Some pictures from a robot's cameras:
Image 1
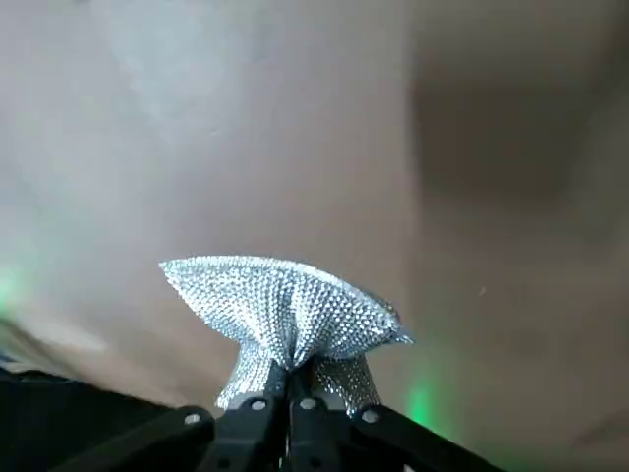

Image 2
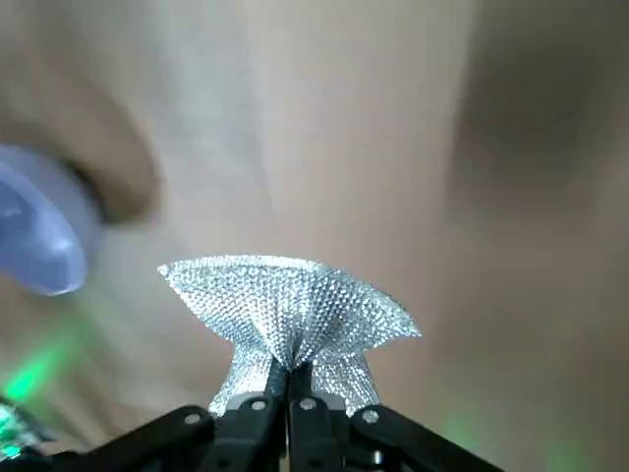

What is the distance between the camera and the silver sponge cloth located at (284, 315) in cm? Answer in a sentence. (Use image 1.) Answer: I'd estimate 13.0 cm.
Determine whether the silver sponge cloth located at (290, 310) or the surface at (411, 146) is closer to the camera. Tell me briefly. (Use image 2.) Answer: The silver sponge cloth located at (290, 310), I think.
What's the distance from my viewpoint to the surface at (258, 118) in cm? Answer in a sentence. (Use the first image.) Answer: It's about 18.6 cm away.
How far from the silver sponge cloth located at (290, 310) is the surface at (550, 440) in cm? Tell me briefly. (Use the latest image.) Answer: approx 41.8 cm
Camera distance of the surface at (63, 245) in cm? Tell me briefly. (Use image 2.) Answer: Looks like 36.1 cm.
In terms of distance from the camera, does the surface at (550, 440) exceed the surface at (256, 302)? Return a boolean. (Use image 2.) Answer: True
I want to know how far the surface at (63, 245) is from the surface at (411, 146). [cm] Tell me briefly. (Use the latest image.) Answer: Roughly 33.1 cm in a straight line.
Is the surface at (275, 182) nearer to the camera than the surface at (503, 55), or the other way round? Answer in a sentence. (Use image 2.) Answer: That would be the surface at (503, 55).
